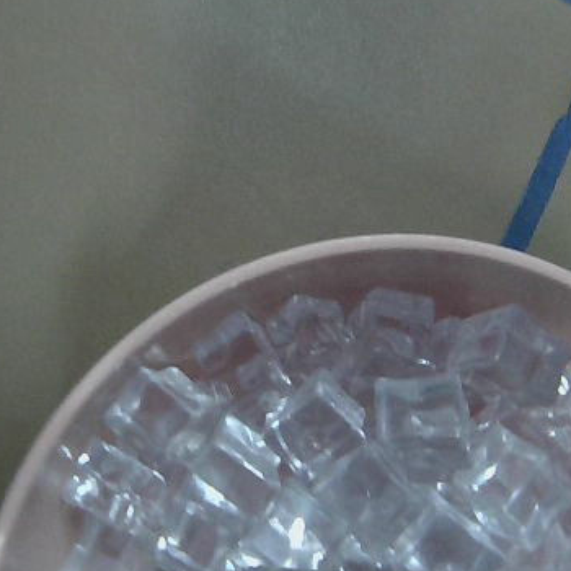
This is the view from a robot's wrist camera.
I'd like to know the width of the ice @ (317, 426).
2.5 centimeters
Find the depth of the ice @ (317, 426).
22.4 centimeters
